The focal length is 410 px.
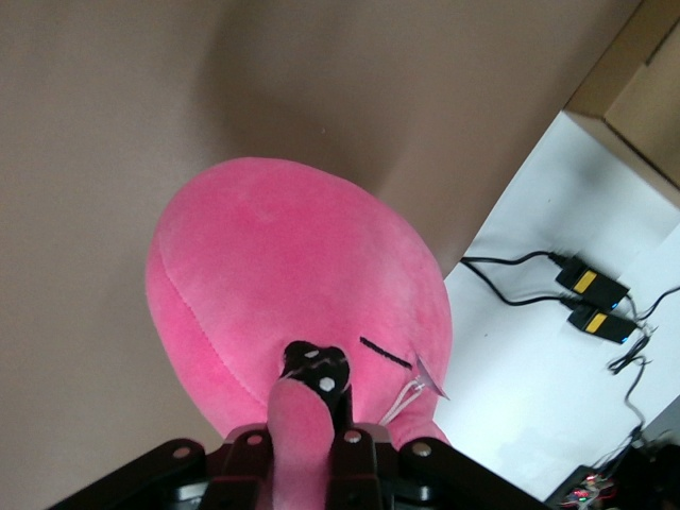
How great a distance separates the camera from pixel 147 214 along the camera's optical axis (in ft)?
1.324

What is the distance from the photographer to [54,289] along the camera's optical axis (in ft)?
1.358

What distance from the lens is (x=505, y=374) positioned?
64.9cm

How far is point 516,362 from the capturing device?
0.643m

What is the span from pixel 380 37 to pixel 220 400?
344mm

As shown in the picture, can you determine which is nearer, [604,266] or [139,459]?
[139,459]

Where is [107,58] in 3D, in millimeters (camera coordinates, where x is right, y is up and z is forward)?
(-196, 165, 340)

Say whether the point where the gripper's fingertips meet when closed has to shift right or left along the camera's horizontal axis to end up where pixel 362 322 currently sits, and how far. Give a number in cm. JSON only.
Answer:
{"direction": "right", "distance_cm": 2.1}

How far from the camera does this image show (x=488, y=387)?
65.3 centimetres

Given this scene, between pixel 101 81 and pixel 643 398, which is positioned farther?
pixel 643 398

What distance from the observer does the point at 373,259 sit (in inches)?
9.34

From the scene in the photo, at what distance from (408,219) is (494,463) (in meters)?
0.549

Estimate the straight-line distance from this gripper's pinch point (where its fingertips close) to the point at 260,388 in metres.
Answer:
0.042

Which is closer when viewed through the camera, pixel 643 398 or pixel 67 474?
pixel 67 474

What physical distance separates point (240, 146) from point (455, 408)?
20.37 inches

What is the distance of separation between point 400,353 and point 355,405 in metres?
0.040

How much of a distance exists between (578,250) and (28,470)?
77.2 centimetres

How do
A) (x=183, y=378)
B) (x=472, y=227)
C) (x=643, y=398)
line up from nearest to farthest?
(x=183, y=378) < (x=472, y=227) < (x=643, y=398)

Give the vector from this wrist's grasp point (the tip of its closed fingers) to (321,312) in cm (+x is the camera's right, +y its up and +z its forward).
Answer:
(0.0, 3.1, 4.9)

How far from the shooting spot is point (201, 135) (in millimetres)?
384

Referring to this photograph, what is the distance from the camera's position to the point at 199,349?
205 mm

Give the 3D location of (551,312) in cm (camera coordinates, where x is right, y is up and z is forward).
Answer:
(31.2, -8.4, 60.9)

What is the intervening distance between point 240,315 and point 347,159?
0.263m

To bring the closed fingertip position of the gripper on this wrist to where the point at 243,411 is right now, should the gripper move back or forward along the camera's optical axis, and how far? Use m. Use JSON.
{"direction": "forward", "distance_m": 0.033}

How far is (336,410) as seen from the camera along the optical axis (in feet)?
0.442

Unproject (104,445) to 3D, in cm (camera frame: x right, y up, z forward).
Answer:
(-30.1, -24.0, 51.6)

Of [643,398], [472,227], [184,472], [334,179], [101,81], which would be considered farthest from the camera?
[643,398]
